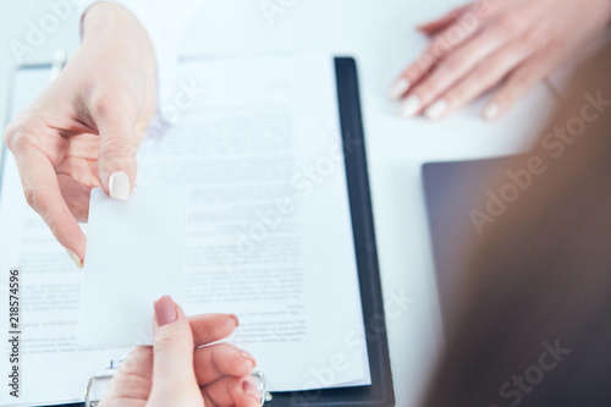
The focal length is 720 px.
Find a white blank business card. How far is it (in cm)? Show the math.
Location: (131, 263)
Edge pixels: (104, 345), (154, 187)
Apparent size = sqrt((154 - 104)**2 + (345 - 187)**2) = 166 px
Physical size ~ 8.6 cm
Distance from the camera = focal length * physical size / apparent size = 720 * 8.6 / 166 = 37.3 cm
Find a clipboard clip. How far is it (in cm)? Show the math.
Location: (109, 377)
Edge pixels: (84, 391), (265, 386)
Apparent size = sqrt((265 - 84)**2 + (391 - 386)**2) = 181 px
Physical size ~ 10.6 cm
Distance from the camera = focal length * physical size / apparent size = 720 * 10.6 / 181 = 42.2 cm
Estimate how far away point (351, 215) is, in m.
0.484
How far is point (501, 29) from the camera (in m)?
0.567
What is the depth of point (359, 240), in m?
0.475
